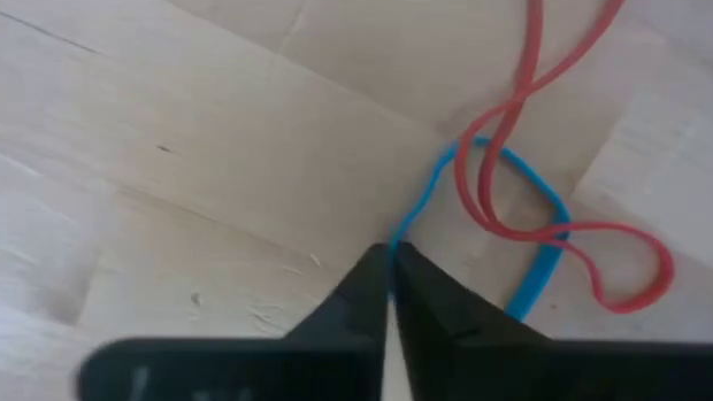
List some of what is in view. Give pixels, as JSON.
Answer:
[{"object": "blue rubber band", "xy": [538, 247]}, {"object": "red rubber band", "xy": [507, 123]}]

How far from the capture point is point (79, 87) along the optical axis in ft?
0.258

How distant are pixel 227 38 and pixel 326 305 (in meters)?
0.058

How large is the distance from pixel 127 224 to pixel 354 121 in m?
0.060

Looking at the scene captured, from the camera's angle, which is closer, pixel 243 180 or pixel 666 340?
pixel 243 180

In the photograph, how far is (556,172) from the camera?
0.309 ft

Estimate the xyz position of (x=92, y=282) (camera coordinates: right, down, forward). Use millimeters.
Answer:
(-67, 21, 93)

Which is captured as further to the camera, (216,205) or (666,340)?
(666,340)

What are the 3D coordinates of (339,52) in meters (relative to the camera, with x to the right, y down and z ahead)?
(-0.004, -0.032, 0.081)

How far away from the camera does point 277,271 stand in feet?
0.316

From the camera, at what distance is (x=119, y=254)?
3.60 inches

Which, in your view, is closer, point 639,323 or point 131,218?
point 131,218

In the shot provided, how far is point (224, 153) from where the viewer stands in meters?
0.086

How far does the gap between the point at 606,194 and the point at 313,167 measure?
0.250 feet

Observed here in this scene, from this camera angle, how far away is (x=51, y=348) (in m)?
0.098

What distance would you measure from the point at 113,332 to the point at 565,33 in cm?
13.4

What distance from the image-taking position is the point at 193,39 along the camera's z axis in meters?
0.078

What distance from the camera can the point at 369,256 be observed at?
0.291 feet
